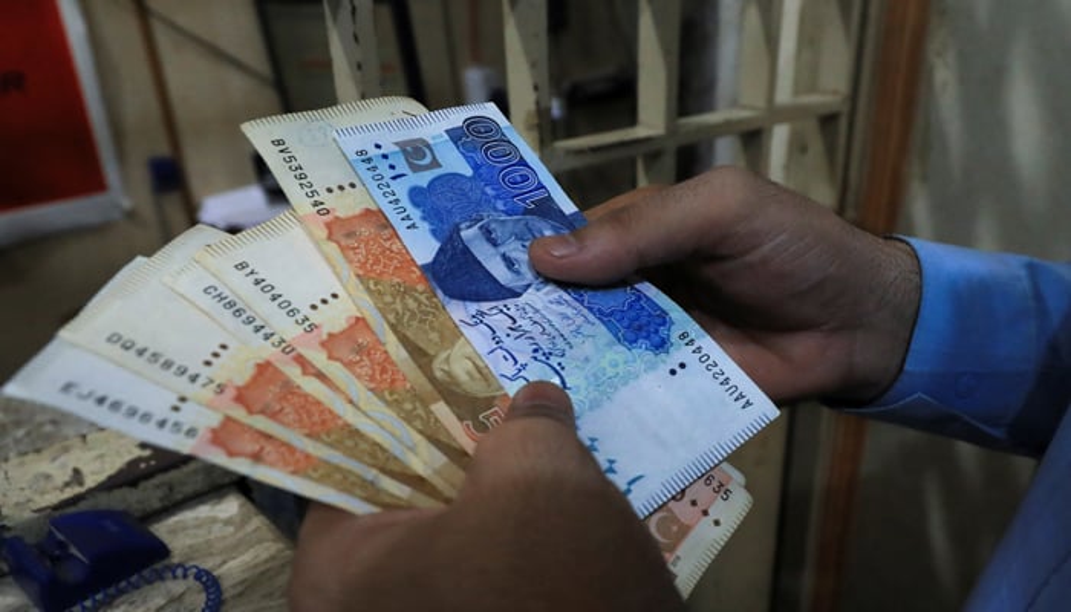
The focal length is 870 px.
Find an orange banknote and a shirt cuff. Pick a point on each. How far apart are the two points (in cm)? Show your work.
Orange banknote: pixel (228, 375), depth ≈ 24.8 cm
Shirt cuff: pixel (966, 348), depth ≈ 36.4 cm
Gap in the image plane ≈ 26.8 cm
Depth gap = 36.4 − 24.8 = 11.6 cm
Straight-line distance = √(gap in the image plane² + depth gap²) = √(26.8² + 11.6²) = 29.2 cm
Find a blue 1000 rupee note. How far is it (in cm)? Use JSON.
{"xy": [543, 322], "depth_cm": 29.5}
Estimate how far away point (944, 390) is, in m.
0.368
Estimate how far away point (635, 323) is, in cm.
30.2
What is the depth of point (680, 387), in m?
0.291
